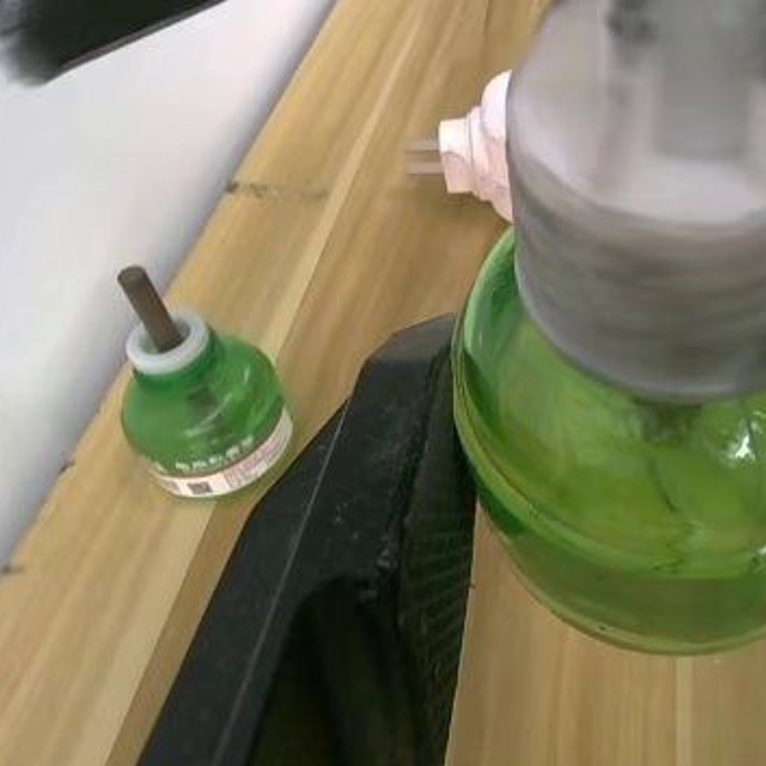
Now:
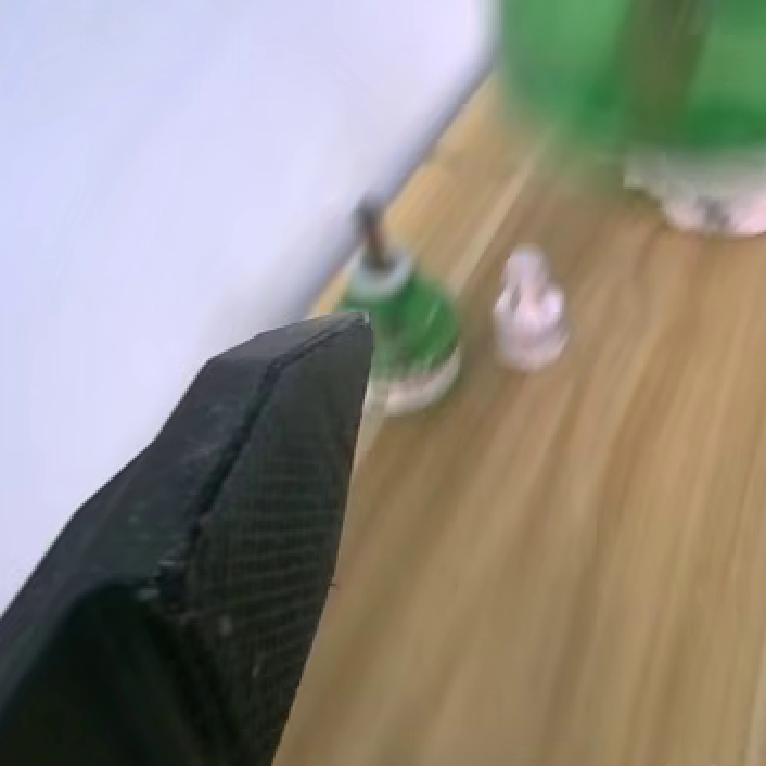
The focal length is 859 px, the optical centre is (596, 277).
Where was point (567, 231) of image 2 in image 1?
[396, 249]
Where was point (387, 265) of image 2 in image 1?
[178, 339]
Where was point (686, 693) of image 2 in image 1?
[606, 765]
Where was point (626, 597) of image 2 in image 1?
[520, 667]
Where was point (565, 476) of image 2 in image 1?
hidden
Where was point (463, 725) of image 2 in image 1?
out of view
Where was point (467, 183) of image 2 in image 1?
[275, 213]
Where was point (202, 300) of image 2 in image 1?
out of view
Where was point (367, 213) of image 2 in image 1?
[136, 278]
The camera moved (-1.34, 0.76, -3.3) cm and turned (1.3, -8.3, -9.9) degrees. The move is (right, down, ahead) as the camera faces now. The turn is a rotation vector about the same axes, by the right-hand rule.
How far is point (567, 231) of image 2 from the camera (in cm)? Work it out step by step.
Match in image 1: (396, 249)
Lens distortion: small
Corrected for the turn = (396, 249) rotated by (-1.3, 8.3, 9.9) degrees = (529, 246)
Parallax in x = 529 − 567 = -38 px
Pixels from centre = 529 − 596 = -67 px
Depth = (focal length × move right − pixels from centre × move ahead) / parallax = (859 × (-1.34) − (-67) × (-3.3)) / (-38) = (-1151.06 − 221.1) / (-38) = -1372.16 / (-38) = 36.1 cm
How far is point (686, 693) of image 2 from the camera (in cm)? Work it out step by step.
Match in image 1: (606, 765)
Lens distortion: small
Corrected for the turn = (606, 765) rotated by (-1.3, 8.3, 9.9) degrees = (644, 799)
Parallax in y = 799 − 693 = 106 px
Pixels from centre = 799 − 277 = 522 px
Depth = (focal length × move down − pixels from centre × move ahead) / parallax = (859 × 0.76 − 522 × (-3.3)) / 106 = (652.84 − (-1722.6)) / 106 = 2375.44 / 106 = 22.4 cm
